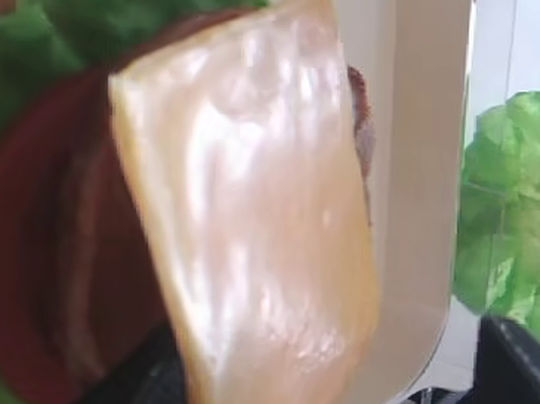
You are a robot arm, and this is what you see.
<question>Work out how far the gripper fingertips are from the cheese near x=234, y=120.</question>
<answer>Around 42 mm, I'd say.</answer>
